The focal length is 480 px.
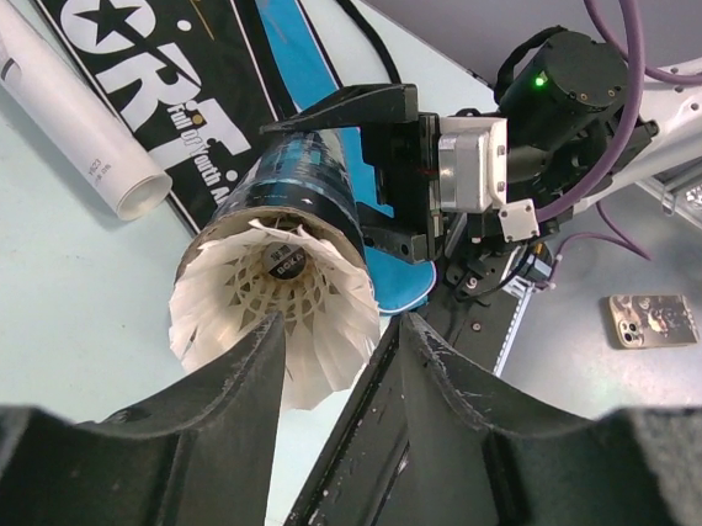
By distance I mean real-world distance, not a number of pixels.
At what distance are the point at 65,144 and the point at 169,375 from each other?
0.832 ft

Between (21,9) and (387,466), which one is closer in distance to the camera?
(387,466)

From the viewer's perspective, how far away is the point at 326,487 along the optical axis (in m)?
0.479

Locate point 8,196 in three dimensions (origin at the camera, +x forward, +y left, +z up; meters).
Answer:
(0.485, 0.351, 0.068)

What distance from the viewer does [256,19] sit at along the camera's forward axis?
25.30 inches

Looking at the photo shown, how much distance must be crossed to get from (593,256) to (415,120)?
0.508 m

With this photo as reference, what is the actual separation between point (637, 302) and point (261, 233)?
680mm

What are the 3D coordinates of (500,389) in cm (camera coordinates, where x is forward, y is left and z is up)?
(8.7, -2.7, -2.3)

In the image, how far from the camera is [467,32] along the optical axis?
76.5 centimetres

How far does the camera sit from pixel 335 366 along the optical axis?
0.168 metres

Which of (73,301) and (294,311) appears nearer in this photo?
(294,311)

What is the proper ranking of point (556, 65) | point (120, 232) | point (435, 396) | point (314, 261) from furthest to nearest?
point (120, 232) > point (556, 65) > point (314, 261) > point (435, 396)

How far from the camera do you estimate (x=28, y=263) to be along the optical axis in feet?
1.539

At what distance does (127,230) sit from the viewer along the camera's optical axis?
0.509m

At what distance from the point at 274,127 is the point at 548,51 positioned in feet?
0.598

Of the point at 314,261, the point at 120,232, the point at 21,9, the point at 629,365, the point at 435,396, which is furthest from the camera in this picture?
the point at 629,365

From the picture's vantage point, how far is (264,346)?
11.2 cm

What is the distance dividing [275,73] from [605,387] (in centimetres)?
58.8

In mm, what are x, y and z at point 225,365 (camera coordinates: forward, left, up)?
(100, 26, -21)

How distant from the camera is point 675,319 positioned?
68.3 cm

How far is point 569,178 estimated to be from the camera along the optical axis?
366 millimetres

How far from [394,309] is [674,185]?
1.860ft
